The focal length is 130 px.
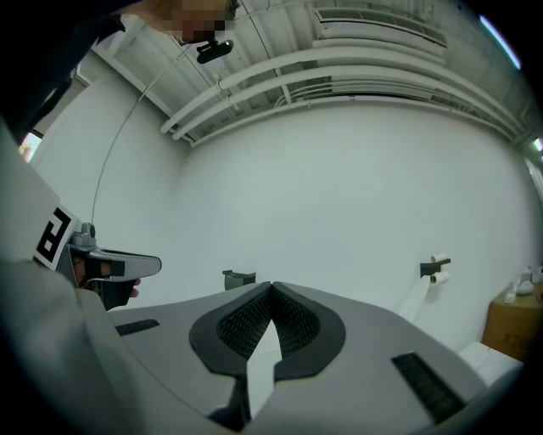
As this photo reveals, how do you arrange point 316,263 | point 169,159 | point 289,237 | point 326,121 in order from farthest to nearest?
point 169,159 → point 326,121 → point 289,237 → point 316,263

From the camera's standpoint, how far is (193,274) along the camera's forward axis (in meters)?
0.91

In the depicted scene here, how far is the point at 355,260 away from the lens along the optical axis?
0.58 metres

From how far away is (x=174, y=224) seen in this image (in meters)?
1.16

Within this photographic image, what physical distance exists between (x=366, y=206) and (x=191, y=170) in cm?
172.7

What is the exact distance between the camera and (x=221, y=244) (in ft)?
2.89

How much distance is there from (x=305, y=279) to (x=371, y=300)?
1.202 ft

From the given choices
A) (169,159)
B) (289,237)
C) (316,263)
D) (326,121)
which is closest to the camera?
(316,263)

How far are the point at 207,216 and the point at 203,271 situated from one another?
0.45 metres

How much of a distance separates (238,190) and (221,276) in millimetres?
643

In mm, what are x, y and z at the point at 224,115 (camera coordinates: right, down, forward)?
(-647, -1383, 1356)

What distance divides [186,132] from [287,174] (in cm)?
135.2

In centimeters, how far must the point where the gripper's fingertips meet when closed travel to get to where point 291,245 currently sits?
62.7

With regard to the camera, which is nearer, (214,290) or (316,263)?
(316,263)

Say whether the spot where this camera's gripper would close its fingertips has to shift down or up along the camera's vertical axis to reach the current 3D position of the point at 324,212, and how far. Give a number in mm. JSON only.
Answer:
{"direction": "up", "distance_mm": 96}

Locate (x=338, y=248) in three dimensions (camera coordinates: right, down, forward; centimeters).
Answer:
(34.4, 14.9, 62.8)

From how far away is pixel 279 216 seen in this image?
788 mm

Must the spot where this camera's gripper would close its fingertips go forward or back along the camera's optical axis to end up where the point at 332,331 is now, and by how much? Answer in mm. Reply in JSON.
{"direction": "back", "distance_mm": 60}

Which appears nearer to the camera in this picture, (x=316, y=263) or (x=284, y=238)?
(x=316, y=263)

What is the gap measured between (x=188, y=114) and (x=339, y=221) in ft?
6.51

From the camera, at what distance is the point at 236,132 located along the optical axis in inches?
47.64

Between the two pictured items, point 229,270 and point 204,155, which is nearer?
point 229,270

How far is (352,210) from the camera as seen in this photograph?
25.62 inches

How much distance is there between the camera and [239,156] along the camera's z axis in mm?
1065

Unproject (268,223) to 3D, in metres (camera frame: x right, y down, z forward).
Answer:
(-0.030, 0.022, 0.799)

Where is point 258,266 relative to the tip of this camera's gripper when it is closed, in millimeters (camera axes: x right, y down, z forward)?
(-84, 226, 642)

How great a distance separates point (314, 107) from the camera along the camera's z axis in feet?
3.13
